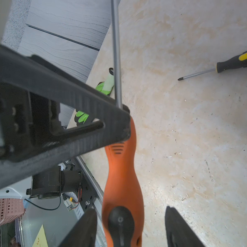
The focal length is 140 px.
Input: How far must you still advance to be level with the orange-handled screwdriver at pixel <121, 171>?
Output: 1.1 centimeters
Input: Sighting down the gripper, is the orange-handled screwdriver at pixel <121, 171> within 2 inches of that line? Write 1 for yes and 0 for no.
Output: 1
